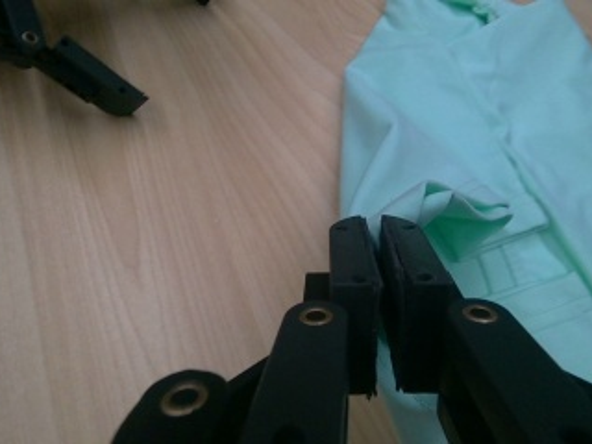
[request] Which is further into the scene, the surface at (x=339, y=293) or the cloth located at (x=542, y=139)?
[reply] cloth located at (x=542, y=139)
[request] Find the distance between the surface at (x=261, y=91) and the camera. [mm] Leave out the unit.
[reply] 220
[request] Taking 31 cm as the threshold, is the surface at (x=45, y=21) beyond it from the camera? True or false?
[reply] false
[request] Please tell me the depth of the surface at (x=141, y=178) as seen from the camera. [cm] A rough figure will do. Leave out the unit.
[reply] 20
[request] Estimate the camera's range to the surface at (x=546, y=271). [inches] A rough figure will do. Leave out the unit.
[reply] 7
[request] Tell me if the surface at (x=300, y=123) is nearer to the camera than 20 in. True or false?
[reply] true
